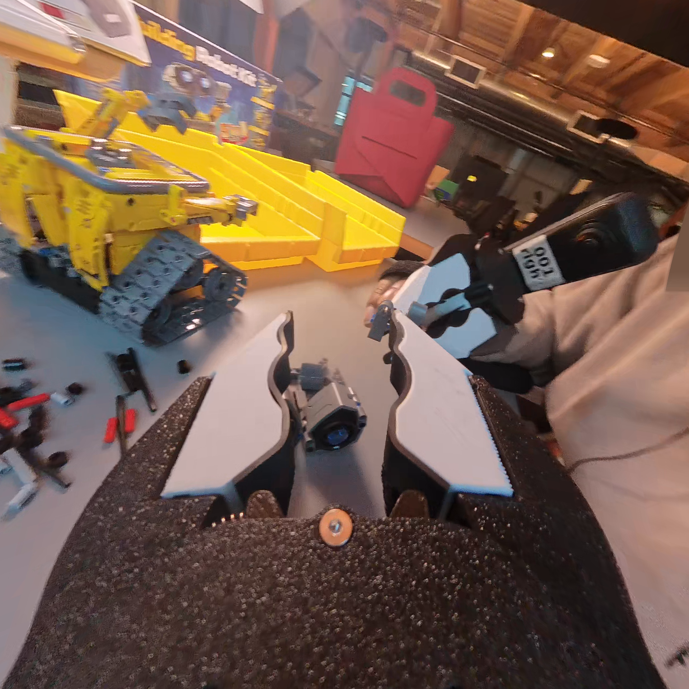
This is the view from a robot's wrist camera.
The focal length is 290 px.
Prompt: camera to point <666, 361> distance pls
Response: 210 millimeters or so.

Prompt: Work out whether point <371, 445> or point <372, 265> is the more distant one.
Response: Point <372, 265> lies farther out.

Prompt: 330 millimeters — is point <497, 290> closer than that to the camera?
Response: Yes

